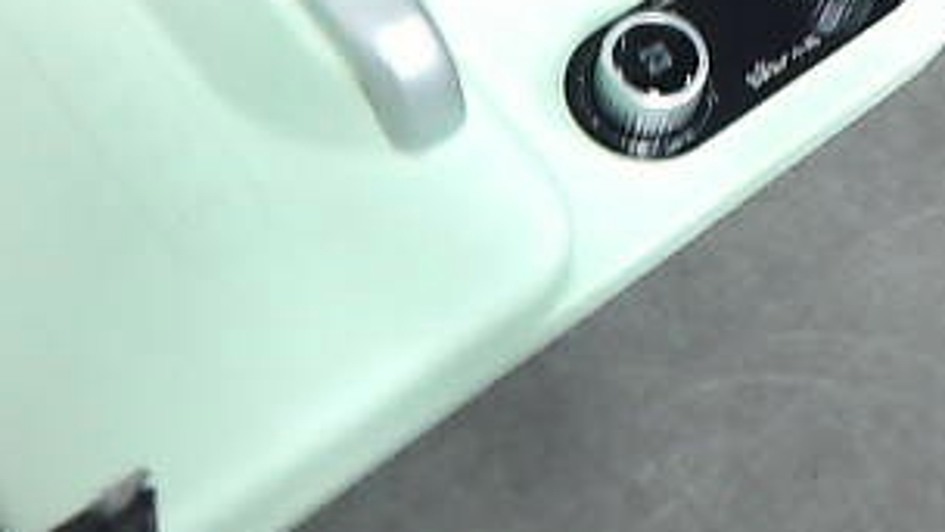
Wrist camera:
[request] If this photo were printed on thin paper, held up to a light and viewed from the back, on which side would the knob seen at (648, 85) be: right or left?
1. left
2. right
[reply] 1
[request] If the knob were slid straight up to the top edge of the photo, would it still be in the left half?
1. no
2. yes
[reply] 1
